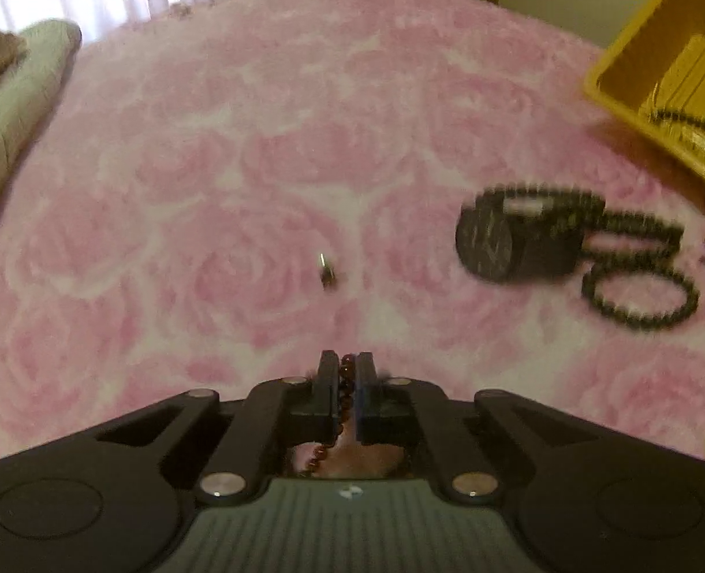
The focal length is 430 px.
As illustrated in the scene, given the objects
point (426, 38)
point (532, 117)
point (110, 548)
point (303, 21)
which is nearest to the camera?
point (110, 548)

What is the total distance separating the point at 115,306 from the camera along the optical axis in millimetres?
241

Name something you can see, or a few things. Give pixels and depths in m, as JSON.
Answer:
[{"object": "black watch", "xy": [519, 237], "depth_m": 0.211}, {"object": "small earring", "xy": [327, 272], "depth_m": 0.242}, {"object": "pink rose blanket", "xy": [257, 122], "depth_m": 0.398}, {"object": "yellow tray", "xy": [644, 58], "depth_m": 0.285}]

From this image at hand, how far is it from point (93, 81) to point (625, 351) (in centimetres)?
86.7

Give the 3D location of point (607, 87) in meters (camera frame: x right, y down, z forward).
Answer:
(0.220, -0.166, 0.293)

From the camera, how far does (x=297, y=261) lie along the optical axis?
25.5 cm

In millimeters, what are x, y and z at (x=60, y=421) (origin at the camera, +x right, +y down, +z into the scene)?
(-156, 76, 185)

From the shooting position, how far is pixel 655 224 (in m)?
0.23

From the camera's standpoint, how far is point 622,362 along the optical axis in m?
0.18

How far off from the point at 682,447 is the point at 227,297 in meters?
0.25

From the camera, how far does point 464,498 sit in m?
0.06

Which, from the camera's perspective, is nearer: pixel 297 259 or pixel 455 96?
pixel 297 259

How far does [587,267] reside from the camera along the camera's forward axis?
0.751 ft

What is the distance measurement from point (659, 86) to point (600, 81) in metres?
0.09

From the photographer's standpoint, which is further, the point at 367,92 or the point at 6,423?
the point at 367,92

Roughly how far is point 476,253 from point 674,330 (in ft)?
0.42

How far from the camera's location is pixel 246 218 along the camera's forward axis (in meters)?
0.29

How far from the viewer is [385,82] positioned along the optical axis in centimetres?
43.4
